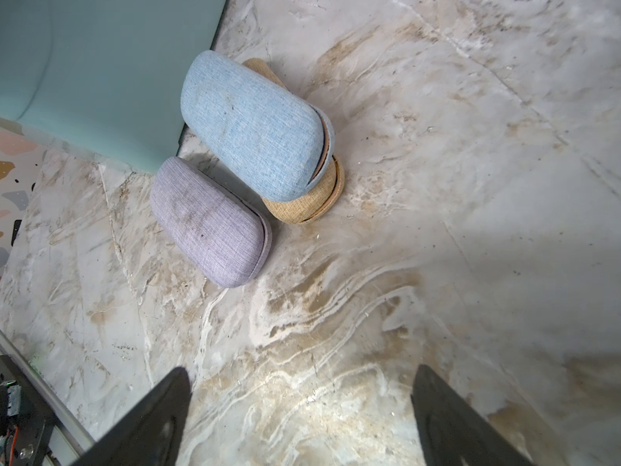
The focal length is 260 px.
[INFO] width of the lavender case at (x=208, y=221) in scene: 2.4 inches
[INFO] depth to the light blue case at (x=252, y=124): 6.4 inches
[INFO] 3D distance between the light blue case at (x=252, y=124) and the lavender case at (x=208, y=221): 3.2 inches
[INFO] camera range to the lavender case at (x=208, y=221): 8.0 inches
